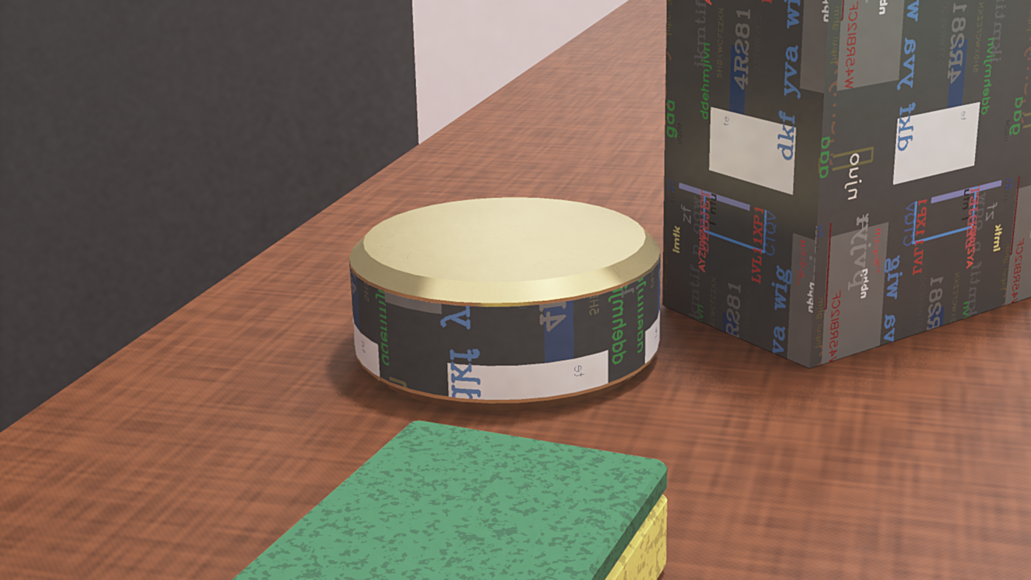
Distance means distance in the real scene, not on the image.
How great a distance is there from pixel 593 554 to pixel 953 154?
0.199m

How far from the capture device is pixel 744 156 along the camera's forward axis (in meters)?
0.380

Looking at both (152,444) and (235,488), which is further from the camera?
(152,444)

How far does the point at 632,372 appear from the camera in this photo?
0.366 m

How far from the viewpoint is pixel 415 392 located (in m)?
0.358

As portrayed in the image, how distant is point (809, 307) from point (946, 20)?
0.084m

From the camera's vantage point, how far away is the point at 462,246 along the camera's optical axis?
373 millimetres

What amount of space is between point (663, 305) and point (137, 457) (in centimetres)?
16.7

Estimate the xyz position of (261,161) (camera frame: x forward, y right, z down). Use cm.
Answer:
(97.6, -17.9, -9.0)

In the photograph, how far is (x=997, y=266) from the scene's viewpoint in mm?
411

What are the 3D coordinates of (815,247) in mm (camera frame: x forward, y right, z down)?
(365, 79, -11)

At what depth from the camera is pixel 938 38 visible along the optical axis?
1.212 ft

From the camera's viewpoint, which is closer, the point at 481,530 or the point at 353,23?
the point at 481,530

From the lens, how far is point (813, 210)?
36.3 centimetres

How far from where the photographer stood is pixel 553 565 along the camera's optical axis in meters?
0.237

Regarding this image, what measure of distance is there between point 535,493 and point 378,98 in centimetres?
94.9

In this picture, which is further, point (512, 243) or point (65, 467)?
point (512, 243)
